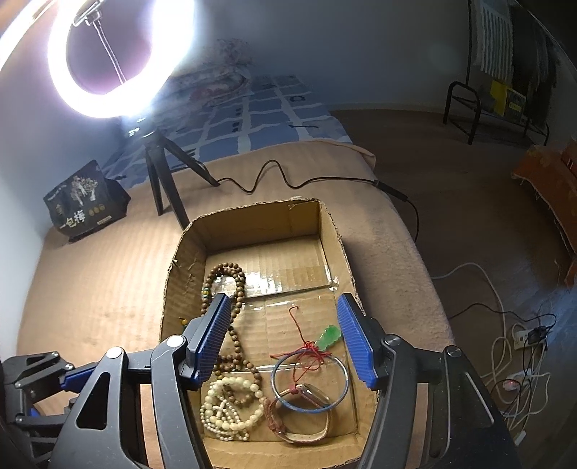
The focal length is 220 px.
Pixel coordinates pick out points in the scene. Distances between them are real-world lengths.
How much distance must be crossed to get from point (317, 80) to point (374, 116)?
0.461m

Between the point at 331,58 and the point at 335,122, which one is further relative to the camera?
the point at 331,58

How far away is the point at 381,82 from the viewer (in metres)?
1.189

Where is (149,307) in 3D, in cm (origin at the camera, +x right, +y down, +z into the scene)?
(-18.6, 9.4, 25.6)

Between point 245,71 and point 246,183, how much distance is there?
74.1 cm

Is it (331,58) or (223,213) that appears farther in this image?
(331,58)

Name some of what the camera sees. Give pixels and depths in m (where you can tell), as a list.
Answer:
- glaring ring light (118, 58)
- cream bead bracelet (230, 407)
- cardboard box (260, 223): 0.267 m
- green pendant (328, 336): 0.202 m
- dark printed bag (85, 200)
- blue bangle (309, 383)

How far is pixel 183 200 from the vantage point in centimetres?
39.1

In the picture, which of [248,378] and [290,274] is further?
[290,274]

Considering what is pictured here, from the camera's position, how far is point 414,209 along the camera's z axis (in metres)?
0.724

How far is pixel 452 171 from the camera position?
83.2 centimetres

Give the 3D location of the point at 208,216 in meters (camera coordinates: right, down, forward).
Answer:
(-0.089, -0.028, 0.251)

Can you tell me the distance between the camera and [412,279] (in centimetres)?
23.7

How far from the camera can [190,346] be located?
0.069 metres

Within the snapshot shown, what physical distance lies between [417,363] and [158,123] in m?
1.183

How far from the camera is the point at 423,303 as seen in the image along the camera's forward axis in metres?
0.216

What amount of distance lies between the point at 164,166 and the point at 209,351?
290mm

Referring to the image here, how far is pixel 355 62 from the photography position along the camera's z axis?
42.87 inches
